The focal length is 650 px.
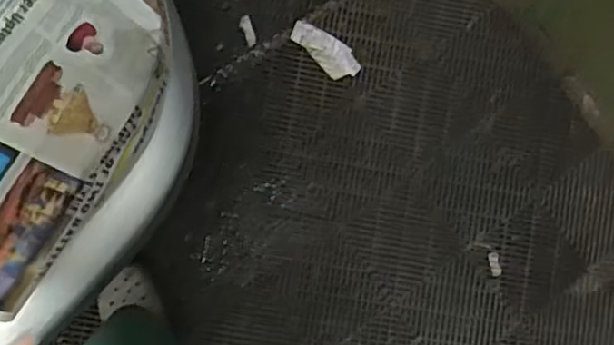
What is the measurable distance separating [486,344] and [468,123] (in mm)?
483

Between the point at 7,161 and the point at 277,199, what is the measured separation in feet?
2.882

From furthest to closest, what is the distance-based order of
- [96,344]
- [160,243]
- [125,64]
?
[160,243], [96,344], [125,64]

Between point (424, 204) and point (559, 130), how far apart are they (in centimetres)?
35.6

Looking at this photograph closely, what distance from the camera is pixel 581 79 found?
4.790ft

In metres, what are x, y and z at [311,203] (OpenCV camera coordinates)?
(0.009, 0.068, 1.410)

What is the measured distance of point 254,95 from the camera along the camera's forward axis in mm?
1432

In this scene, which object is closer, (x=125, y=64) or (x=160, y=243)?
(x=125, y=64)

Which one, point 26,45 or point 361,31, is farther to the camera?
point 361,31

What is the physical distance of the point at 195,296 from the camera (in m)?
1.363

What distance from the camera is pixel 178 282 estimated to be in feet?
4.478

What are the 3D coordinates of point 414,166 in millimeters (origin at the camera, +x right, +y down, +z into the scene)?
(235, -13, 1413)

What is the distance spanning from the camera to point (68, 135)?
59.3 centimetres

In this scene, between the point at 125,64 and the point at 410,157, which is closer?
the point at 125,64

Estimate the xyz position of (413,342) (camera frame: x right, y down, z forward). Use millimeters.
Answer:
(229, 365, 1389)

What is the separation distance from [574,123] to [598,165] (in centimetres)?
11.1

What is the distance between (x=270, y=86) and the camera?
1433 millimetres

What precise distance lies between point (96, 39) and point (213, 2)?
90.4 centimetres

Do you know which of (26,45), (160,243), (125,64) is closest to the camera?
(26,45)

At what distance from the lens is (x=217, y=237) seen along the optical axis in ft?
4.554

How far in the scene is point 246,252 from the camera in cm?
138.9

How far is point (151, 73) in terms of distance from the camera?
64.7cm

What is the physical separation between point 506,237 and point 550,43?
44.6cm
